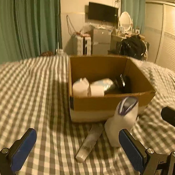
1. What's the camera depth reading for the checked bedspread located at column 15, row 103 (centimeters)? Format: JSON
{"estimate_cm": 21.4}
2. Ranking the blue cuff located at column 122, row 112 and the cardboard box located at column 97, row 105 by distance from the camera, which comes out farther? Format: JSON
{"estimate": "cardboard box"}
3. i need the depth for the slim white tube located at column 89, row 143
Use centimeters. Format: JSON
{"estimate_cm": 19.6}
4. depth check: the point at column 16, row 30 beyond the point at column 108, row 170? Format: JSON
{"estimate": true}
